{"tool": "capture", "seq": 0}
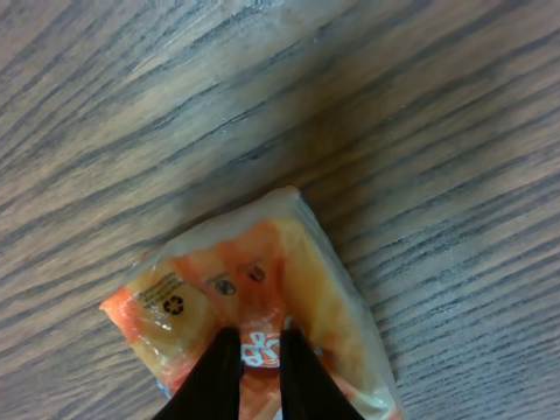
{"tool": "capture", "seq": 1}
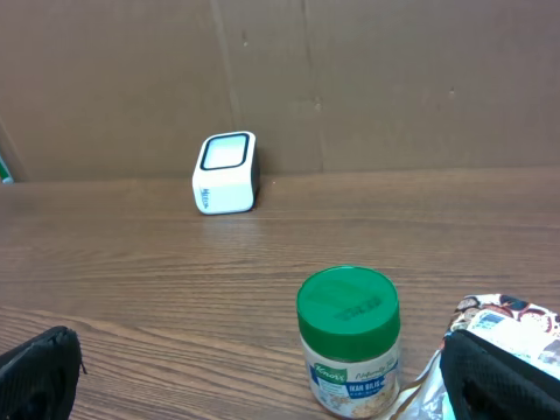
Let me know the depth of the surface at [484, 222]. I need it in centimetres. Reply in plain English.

From the lens, the surface at [484, 222] is about 44.0cm away.

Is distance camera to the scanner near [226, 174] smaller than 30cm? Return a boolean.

false

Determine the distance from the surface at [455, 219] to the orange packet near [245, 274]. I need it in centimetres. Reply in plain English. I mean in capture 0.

A straight line from the surface at [455, 219] to the orange packet near [245, 274] would be 5.4cm long.

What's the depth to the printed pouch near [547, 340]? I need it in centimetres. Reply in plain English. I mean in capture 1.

The distance between the lens and the printed pouch near [547, 340] is 25.5cm.

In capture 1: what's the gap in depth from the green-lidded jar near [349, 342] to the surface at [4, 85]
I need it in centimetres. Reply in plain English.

With the green-lidded jar near [349, 342] set to zero depth, the surface at [4, 85] sits at 56.5cm.

